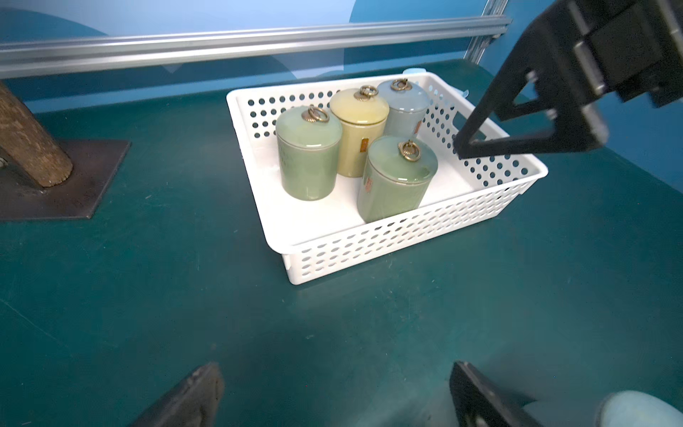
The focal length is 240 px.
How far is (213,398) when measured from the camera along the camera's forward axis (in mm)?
94

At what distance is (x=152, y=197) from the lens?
30.4cm

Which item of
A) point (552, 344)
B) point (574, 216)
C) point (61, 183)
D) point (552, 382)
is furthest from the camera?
point (574, 216)

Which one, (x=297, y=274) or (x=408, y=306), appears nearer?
(x=297, y=274)

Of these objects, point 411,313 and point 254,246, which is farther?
point 254,246

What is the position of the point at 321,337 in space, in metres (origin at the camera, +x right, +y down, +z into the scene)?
(-0.016, 0.096, 0.234)

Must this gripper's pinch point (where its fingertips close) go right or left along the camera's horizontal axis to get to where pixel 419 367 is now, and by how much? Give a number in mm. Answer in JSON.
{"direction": "right", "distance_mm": 78}

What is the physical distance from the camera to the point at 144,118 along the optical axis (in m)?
0.392

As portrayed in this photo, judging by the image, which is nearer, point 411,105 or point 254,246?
point 254,246

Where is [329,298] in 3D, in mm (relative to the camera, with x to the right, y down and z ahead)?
(-8, 67, 255)

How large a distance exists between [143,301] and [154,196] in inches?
5.26

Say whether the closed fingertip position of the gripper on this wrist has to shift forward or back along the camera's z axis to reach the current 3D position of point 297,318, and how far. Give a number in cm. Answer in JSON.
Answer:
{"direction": "forward", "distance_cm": 14.5}

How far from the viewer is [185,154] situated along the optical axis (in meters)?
0.352

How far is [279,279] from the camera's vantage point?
26.1cm

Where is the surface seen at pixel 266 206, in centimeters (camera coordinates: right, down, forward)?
(-6.0, -2.0, 20.6)

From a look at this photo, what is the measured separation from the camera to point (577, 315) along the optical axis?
274 millimetres

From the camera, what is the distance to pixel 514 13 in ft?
1.951

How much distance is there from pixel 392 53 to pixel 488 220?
0.470m

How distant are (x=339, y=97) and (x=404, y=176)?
138mm

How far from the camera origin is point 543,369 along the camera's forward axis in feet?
0.781

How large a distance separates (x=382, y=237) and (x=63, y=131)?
492mm

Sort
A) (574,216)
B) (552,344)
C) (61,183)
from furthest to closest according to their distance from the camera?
(574,216) > (61,183) > (552,344)

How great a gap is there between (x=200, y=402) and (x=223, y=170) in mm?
311

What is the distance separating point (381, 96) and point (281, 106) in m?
0.145

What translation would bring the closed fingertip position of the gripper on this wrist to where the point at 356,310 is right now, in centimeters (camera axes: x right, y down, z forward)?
(2.0, 2.7, 15.6)

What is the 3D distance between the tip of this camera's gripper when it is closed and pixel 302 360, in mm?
143

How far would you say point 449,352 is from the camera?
0.237 m
